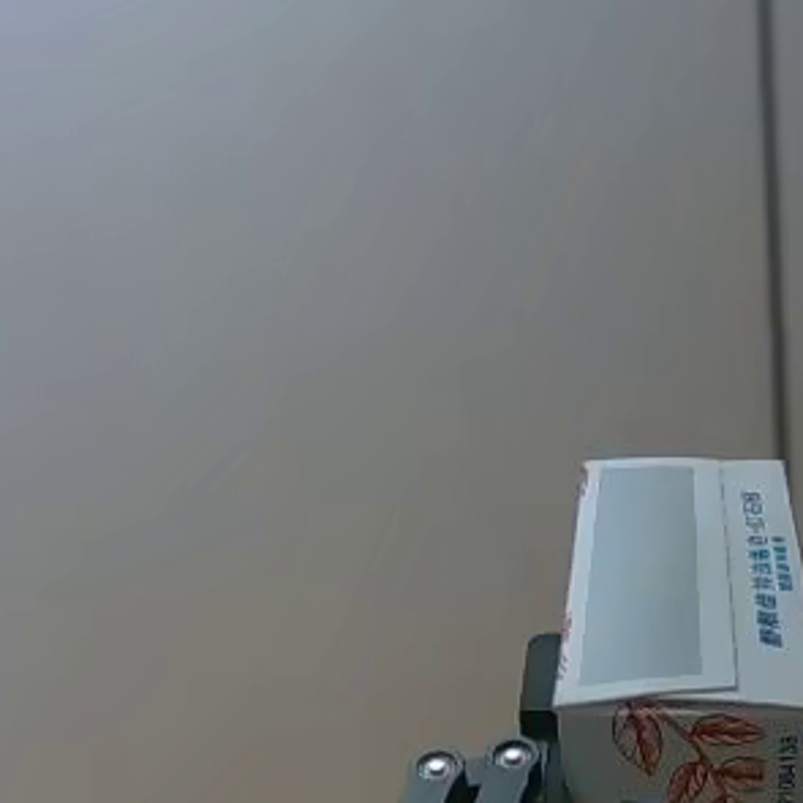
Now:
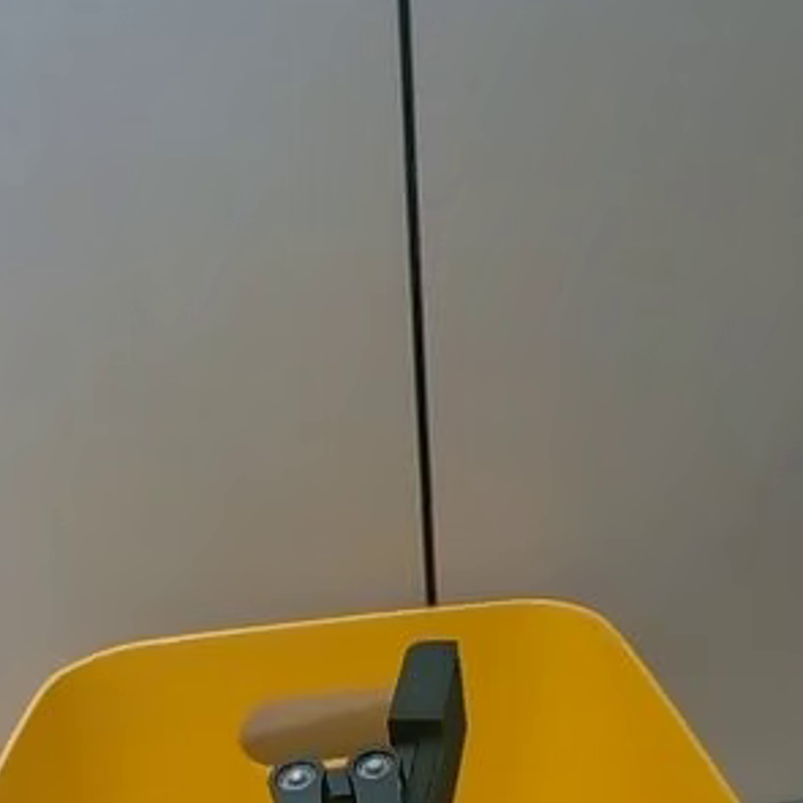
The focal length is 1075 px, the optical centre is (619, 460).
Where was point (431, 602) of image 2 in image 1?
out of view
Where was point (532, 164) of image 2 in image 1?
out of view
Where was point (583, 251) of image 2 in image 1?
out of view
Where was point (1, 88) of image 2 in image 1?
[463, 516]
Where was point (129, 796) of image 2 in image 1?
out of view
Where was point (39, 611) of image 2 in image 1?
out of view
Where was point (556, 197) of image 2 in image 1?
out of view
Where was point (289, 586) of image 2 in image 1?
out of view
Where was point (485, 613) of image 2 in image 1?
out of view
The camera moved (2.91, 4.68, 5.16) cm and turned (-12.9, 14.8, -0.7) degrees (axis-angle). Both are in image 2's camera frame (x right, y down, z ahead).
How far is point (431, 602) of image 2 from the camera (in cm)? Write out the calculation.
In image 1: out of view, so can't triangulate
Depth by eye ≈ 42.8 cm
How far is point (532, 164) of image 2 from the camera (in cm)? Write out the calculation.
In image 1: out of view, so can't triangulate
Depth by eye ≈ 38.7 cm
